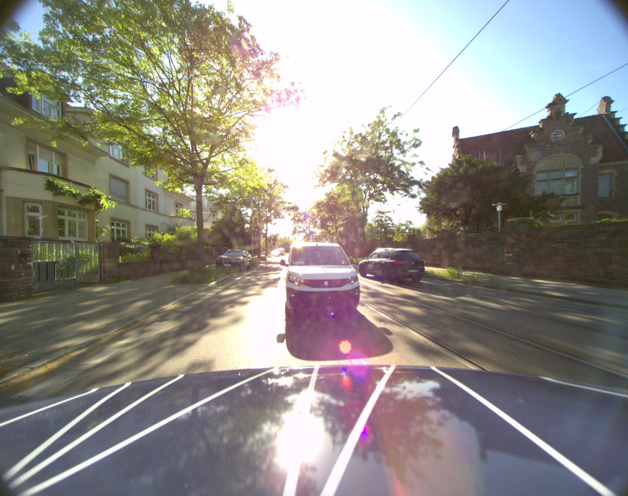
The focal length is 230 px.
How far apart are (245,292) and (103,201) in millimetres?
11798

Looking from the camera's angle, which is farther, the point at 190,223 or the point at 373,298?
the point at 190,223

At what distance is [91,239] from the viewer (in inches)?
528

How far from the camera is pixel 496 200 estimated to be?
16.1 metres

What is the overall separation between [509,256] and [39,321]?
17.0 meters

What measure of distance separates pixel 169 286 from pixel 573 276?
16548 mm

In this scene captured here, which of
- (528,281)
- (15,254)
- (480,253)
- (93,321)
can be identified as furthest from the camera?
(480,253)

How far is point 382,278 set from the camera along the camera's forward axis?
10.8 meters

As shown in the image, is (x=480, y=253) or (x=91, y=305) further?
(x=480, y=253)

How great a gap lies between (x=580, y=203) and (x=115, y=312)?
3805 centimetres

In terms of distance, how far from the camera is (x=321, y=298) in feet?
16.4

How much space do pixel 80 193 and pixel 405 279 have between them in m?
17.7

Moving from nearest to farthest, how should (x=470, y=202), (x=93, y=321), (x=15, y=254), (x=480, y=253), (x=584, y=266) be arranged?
(x=93, y=321) → (x=15, y=254) → (x=584, y=266) → (x=480, y=253) → (x=470, y=202)

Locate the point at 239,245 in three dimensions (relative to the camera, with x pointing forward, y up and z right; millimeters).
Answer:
(35520, 293, -11600)

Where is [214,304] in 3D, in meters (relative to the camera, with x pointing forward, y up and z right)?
(7.28, -1.82, -3.20)

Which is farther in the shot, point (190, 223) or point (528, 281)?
point (190, 223)

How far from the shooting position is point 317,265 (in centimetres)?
703

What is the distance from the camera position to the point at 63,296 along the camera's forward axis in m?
7.68

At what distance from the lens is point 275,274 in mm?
15827

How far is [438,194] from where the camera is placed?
1962 centimetres

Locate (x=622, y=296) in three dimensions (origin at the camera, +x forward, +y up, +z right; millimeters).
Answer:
(6894, -1539, 9718)

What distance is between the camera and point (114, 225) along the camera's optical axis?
18.3 meters

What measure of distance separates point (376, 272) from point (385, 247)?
15018mm
